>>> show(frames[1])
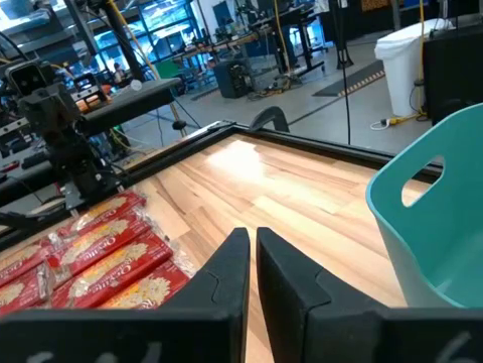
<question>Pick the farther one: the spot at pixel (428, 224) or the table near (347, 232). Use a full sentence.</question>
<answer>Of the spot at pixel (428, 224) and the table near (347, 232), the one sitting further away is the table near (347, 232).</answer>
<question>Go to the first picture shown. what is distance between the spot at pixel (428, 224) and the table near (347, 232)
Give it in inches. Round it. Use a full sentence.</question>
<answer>The table near (347, 232) lies at a distance from the spot at pixel (428, 224) of about 4 inches.</answer>
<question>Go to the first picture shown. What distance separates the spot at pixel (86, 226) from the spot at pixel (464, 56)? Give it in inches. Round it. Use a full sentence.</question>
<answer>As the crow flies, the spot at pixel (86, 226) to the spot at pixel (464, 56) is 88 inches.</answer>
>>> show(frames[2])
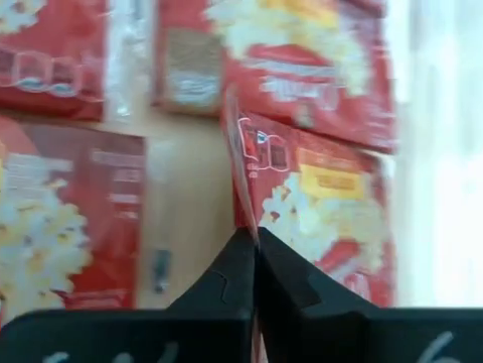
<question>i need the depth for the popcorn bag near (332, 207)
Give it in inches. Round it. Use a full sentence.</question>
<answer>The distance between the camera and the popcorn bag near (332, 207) comes out to 7 inches.</answer>
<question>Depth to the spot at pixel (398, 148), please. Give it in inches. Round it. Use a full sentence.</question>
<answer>The range from the camera to the spot at pixel (398, 148) is 10 inches.</answer>
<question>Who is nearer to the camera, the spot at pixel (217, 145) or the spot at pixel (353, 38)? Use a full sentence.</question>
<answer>The spot at pixel (217, 145) and the spot at pixel (353, 38) differ in depth, and the closer of them is the spot at pixel (217, 145).</answer>
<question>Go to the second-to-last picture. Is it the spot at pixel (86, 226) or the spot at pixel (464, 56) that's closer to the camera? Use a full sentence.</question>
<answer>Out of the spot at pixel (86, 226) and the spot at pixel (464, 56), closest to the camera is the spot at pixel (86, 226).</answer>
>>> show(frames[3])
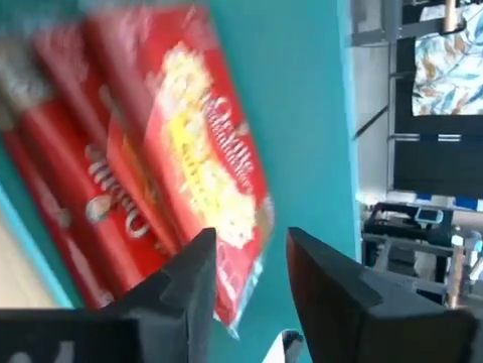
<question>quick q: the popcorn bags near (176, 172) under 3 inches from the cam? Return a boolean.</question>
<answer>false</answer>
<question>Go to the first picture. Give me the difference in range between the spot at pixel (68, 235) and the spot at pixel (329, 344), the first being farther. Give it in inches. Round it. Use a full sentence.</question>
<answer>Relative to the camera, the spot at pixel (68, 235) is deeper than the spot at pixel (329, 344) by 21 inches.</answer>
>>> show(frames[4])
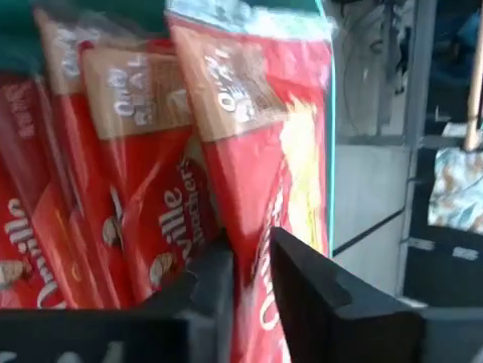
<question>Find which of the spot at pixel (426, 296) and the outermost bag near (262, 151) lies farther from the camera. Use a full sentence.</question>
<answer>Seen from the camera, of the spot at pixel (426, 296) and the outermost bag near (262, 151) the further one is the spot at pixel (426, 296).</answer>
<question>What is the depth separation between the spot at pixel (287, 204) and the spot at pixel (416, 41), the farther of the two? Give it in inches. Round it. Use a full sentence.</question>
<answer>From the camera, the spot at pixel (416, 41) is more distant than the spot at pixel (287, 204) by 82 inches.</answer>
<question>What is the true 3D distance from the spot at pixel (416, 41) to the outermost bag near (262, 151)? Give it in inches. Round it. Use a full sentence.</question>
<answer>The spot at pixel (416, 41) and the outermost bag near (262, 151) are 101 inches apart.</answer>
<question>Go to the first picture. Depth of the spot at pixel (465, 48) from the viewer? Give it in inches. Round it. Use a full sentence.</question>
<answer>The spot at pixel (465, 48) has a depth from the camera of 76 inches.</answer>
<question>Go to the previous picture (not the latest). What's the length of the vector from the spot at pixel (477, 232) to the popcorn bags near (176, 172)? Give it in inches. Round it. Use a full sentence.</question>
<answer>A straight line from the spot at pixel (477, 232) to the popcorn bags near (176, 172) would be 168 inches long.</answer>
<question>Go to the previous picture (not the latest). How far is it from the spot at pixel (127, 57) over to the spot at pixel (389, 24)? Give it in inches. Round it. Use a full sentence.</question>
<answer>The straight-line distance between the spot at pixel (127, 57) and the spot at pixel (389, 24) is 98 inches.</answer>
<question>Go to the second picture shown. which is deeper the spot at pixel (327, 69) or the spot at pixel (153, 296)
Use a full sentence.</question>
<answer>Measured from the camera, the farther of the spot at pixel (327, 69) and the spot at pixel (153, 296) is the spot at pixel (327, 69).</answer>
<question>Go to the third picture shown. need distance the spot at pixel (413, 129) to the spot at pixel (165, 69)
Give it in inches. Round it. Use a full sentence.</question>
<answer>Measured point to point, the spot at pixel (413, 129) and the spot at pixel (165, 69) are 173 inches apart.</answer>
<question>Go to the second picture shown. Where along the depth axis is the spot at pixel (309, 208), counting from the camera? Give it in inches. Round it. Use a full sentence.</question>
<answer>The spot at pixel (309, 208) lies at roughly 7 inches from the camera.</answer>
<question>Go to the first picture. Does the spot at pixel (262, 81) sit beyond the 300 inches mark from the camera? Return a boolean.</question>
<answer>false</answer>
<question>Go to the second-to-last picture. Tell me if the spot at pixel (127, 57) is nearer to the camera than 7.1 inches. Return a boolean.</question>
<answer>true</answer>
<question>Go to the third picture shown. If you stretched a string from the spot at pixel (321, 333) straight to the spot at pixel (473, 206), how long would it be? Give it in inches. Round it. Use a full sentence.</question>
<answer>The actual distance between the spot at pixel (321, 333) and the spot at pixel (473, 206) is close to 186 inches.</answer>
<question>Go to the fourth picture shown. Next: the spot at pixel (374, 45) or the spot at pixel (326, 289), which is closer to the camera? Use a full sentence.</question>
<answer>Weighing the spot at pixel (374, 45) against the spot at pixel (326, 289) for camera distance, the nearer is the spot at pixel (326, 289).</answer>
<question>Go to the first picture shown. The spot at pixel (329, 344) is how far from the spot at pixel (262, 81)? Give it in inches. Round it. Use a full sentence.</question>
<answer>The vector from the spot at pixel (262, 81) to the spot at pixel (329, 344) has a length of 192 inches.</answer>
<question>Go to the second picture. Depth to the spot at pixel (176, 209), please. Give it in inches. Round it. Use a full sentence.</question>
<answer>The z-distance from the camera to the spot at pixel (176, 209) is 6 inches.</answer>
